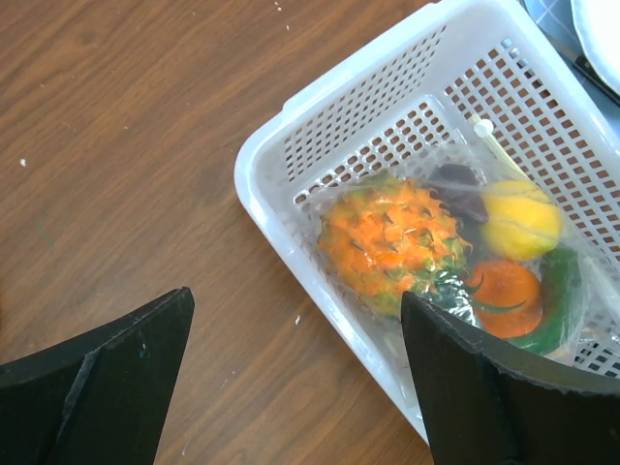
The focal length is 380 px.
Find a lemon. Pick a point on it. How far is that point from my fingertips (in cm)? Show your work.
Where the fingertips would meet: at (295, 298), depth ~ 14.8 cm
Lemon: at (521, 232), depth ~ 31.6 cm
Ahead = object depth - fingertip depth = 31.6 - 14.8 = 16.8 cm
Right of the fingertips ~ 18.1 cm
Down from the fingertips ~ -2.7 cm
Straight-line distance = sqrt(ahead**2 + right**2 + down**2) = sqrt(16.8**2 + 18.1**2 + (-2.7)**2) = 24.8 cm
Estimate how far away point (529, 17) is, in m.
0.296
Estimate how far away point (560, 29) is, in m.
0.411
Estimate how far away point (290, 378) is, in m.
0.347
